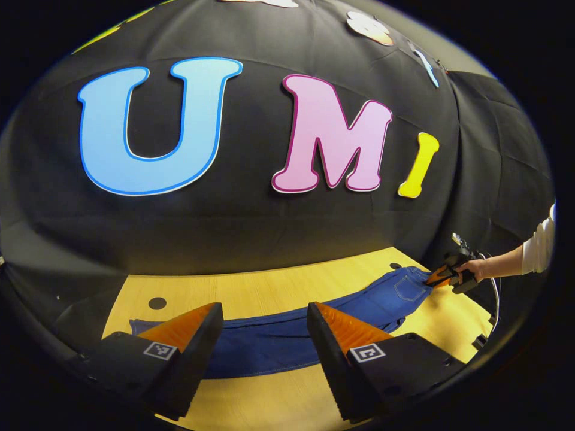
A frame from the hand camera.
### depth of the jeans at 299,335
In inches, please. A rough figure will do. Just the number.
14

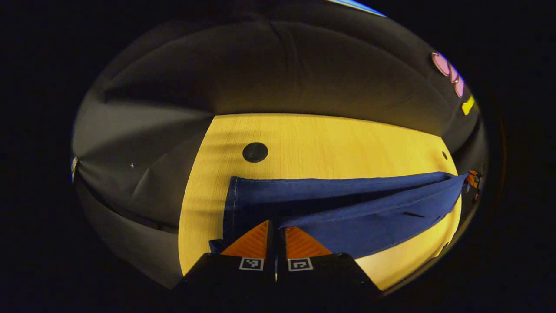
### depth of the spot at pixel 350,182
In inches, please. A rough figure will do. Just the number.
10

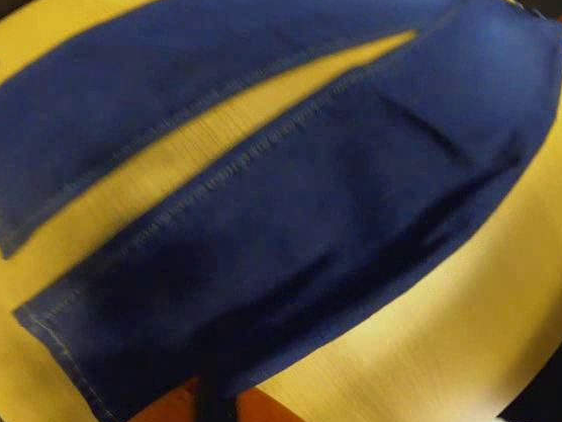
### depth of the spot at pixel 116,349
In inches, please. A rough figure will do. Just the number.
5

